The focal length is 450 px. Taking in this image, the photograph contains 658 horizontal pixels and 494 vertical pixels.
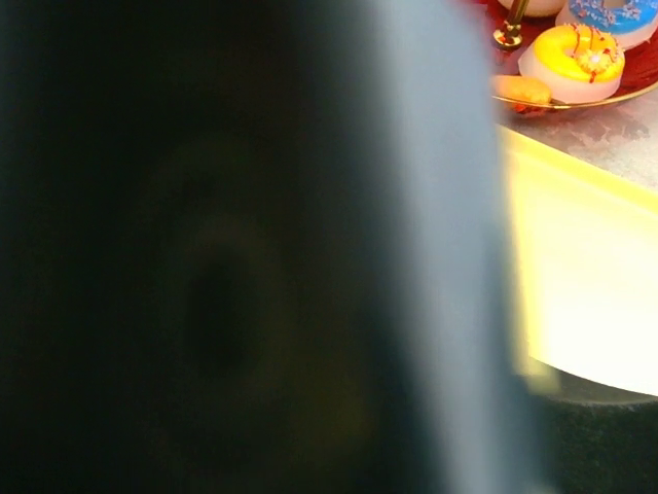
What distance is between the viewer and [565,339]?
24.1 cm

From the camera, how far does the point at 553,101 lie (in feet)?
1.033

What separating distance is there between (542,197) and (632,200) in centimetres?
5.5

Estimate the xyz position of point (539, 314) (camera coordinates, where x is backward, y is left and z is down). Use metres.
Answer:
(-0.249, -0.116, 0.037)

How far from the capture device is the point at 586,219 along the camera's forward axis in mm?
282

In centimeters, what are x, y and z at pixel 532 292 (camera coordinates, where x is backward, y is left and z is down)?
(-25.7, -11.6, 2.6)

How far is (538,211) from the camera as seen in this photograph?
0.286 meters

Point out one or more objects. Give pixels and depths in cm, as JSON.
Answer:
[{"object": "yellow iced doughnut", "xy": [574, 62], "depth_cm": 31.4}]

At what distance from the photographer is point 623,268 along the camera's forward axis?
0.264m

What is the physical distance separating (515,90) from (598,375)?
0.190 metres

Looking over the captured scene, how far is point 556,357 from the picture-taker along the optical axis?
0.236 m

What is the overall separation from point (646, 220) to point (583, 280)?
0.065m

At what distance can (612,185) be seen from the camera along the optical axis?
0.291 meters

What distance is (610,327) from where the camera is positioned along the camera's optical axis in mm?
245
